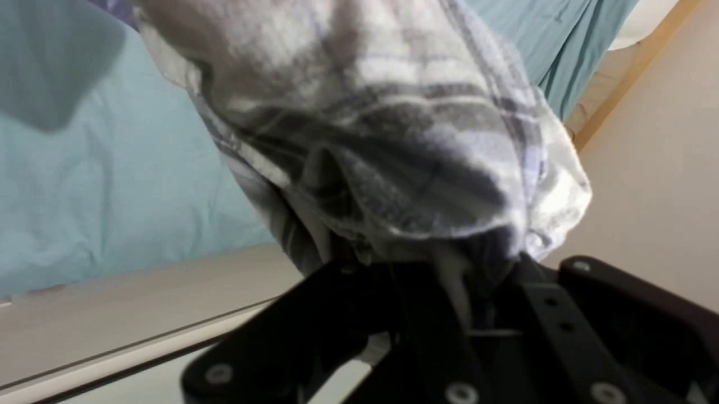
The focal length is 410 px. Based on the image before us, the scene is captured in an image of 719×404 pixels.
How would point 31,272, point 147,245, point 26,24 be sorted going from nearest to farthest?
1. point 26,24
2. point 31,272
3. point 147,245

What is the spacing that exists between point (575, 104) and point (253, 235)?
125.6 cm

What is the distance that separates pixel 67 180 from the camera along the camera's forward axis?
0.646m

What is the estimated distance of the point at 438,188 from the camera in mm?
113

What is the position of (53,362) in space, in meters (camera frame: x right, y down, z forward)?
(-0.665, 0.344, 0.890)

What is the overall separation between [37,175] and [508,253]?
723mm

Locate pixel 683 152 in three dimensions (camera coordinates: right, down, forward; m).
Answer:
(1.112, -0.177, 1.427)

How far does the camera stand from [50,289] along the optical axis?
775 millimetres

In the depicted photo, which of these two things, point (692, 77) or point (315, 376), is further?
point (692, 77)

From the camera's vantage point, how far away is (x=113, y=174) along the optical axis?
685 mm

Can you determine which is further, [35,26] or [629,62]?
[629,62]

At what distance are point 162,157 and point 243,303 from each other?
0.531m

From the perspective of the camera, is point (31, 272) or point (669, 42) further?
point (669, 42)

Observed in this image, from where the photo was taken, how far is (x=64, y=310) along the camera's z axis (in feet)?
2.711

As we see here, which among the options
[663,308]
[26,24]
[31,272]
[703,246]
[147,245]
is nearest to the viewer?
[663,308]

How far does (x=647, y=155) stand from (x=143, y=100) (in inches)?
65.37

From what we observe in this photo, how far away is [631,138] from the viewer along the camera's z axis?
1.579m

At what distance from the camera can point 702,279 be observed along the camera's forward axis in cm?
136.9

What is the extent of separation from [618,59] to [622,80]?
0.390ft

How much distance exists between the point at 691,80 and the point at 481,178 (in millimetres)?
1727

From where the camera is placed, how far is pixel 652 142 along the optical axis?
1.516 meters

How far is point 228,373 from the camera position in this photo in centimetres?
8.2

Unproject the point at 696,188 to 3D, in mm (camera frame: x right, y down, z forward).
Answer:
(1130, -51, 1391)
